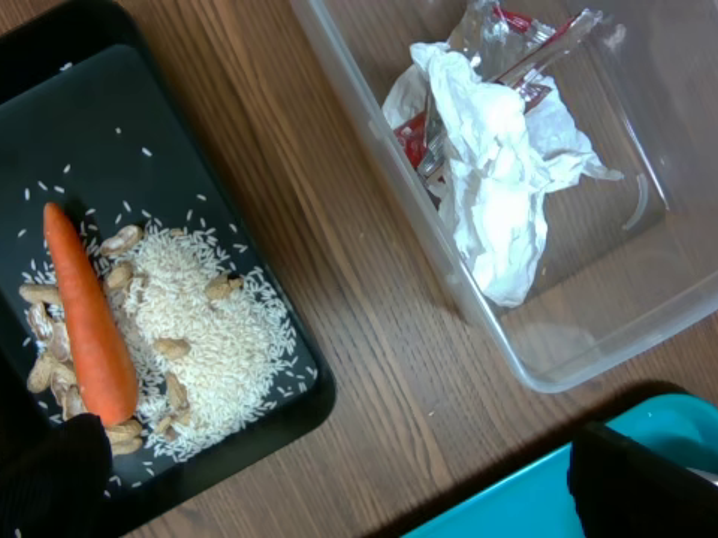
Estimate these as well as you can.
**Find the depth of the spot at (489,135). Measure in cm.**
24

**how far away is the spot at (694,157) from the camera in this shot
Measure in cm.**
30

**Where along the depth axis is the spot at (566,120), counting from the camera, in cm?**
31

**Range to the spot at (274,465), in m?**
0.32

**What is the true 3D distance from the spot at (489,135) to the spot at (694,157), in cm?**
15

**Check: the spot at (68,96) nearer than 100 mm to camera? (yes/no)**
No

